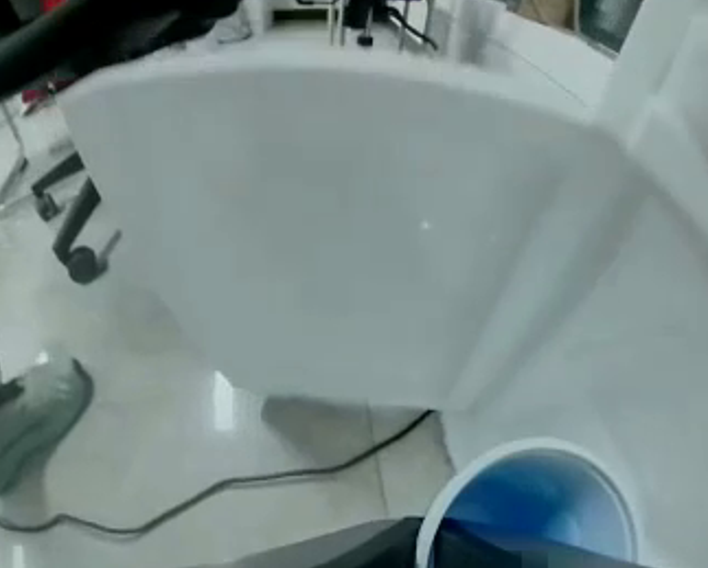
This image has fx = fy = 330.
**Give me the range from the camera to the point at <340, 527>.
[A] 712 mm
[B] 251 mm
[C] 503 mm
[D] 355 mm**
[D] 355 mm

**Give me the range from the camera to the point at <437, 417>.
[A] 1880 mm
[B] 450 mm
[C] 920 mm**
[B] 450 mm

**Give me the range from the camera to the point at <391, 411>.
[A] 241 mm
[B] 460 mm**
[B] 460 mm

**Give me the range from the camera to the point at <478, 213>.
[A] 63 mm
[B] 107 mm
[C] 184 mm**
[C] 184 mm

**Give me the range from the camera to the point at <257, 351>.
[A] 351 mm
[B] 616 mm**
[A] 351 mm

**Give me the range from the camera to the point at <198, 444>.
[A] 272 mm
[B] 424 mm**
[B] 424 mm

